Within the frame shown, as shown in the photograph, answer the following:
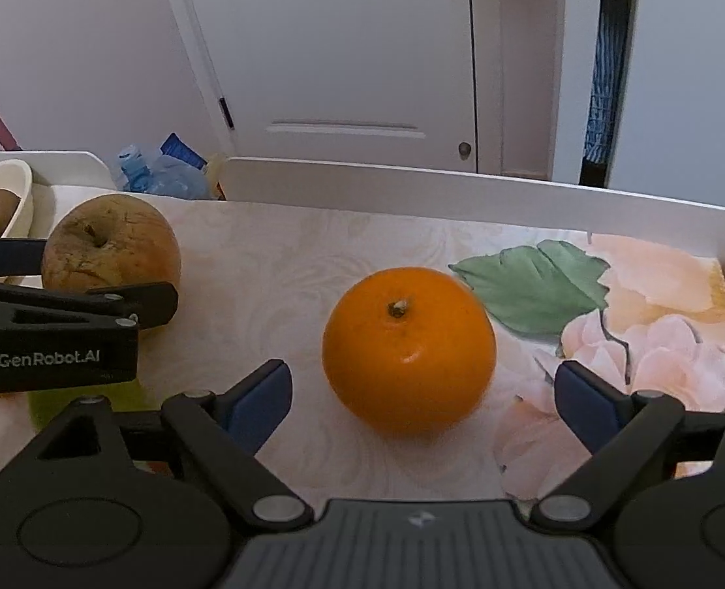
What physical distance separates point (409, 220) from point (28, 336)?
0.178 m

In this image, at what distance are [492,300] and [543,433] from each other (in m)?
0.065

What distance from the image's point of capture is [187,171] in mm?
1010

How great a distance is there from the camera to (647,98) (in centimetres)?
21.2

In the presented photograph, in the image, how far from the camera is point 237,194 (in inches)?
10.57

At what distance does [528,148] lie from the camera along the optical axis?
1.159 meters

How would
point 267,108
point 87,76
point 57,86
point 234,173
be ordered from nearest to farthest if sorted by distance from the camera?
point 234,173 < point 57,86 < point 87,76 < point 267,108

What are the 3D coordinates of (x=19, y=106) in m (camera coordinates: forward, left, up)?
(0.802, 0.760, 0.375)

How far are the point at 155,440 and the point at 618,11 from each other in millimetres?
258

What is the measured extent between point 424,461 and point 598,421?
80mm

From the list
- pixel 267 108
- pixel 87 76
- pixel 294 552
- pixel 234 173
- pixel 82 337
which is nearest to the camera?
pixel 294 552

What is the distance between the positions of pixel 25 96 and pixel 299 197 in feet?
3.193

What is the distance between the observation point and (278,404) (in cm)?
12.9

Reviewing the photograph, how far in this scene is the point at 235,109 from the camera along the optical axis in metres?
1.379

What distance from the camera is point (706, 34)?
0.170 metres

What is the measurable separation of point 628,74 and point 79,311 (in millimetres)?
269

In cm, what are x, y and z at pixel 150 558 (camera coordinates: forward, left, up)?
(4.8, 2.6, -3.2)

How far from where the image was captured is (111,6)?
3.100 feet

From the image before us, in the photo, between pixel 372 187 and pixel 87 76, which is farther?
pixel 87 76

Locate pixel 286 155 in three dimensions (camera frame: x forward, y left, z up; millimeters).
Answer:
(1469, 242, 429)

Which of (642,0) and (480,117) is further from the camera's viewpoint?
(480,117)

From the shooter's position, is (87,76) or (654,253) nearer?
(654,253)

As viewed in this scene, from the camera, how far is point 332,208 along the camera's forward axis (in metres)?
0.253
